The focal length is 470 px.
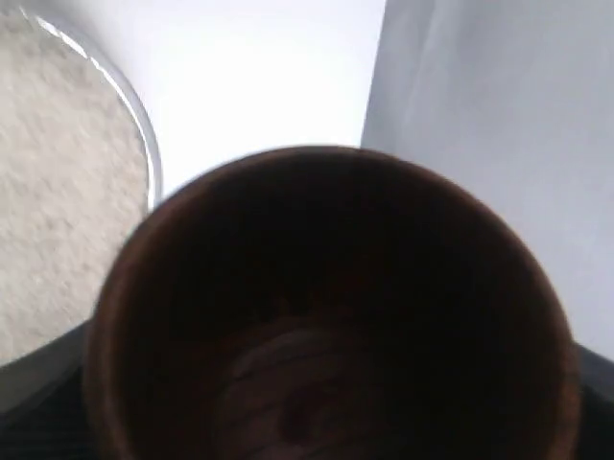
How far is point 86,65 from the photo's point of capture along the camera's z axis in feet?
0.712

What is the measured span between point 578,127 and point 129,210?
1.377 feet

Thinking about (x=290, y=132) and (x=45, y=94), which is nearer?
(x=45, y=94)

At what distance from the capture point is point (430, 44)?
55.6cm

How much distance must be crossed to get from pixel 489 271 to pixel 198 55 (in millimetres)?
267

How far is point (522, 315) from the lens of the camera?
8.2cm

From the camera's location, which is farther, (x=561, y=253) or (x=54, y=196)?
(x=561, y=253)

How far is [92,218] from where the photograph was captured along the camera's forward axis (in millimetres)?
260

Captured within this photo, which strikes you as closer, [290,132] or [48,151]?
[48,151]

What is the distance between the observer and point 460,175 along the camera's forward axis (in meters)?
0.562

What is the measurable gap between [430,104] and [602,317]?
0.962 ft

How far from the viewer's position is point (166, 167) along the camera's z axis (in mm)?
318

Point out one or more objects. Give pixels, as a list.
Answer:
- cup (326, 317)

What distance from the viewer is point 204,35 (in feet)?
1.005

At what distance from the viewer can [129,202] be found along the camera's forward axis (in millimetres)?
268

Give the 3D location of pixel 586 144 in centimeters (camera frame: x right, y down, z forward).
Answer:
(27.0, -6.5, 46.0)

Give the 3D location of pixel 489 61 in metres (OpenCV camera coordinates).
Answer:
(0.196, -0.161, 0.511)

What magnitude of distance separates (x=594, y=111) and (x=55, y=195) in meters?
0.458
